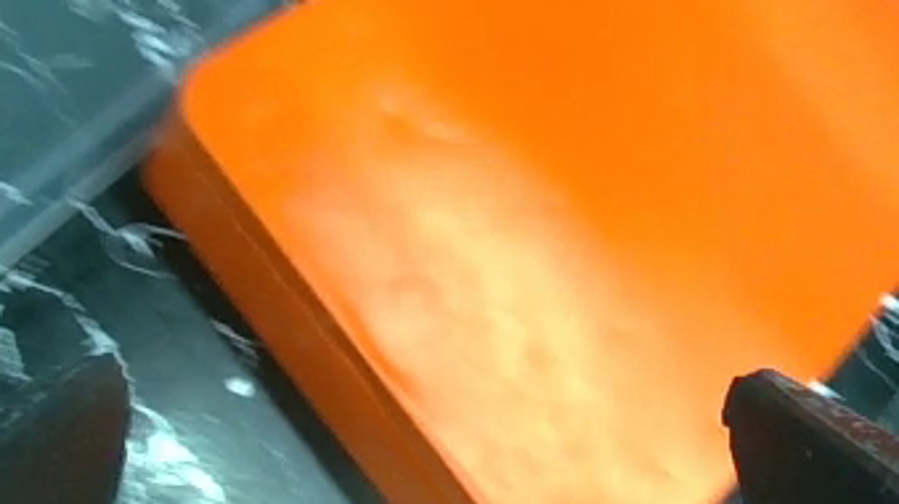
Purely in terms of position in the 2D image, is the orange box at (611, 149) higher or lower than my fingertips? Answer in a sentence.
In the 2D image, the orange box at (611, 149) appears higher than the fingertips.

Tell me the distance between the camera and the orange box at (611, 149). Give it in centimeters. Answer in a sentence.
The camera depth at the orange box is 33.6 cm.

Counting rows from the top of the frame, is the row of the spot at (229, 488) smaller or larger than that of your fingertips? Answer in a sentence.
The row number is larger for the spot at (229, 488).

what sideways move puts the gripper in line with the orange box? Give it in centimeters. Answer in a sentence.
The left-right offset of the orange box with respect to the end effector is 5.4 cm right.

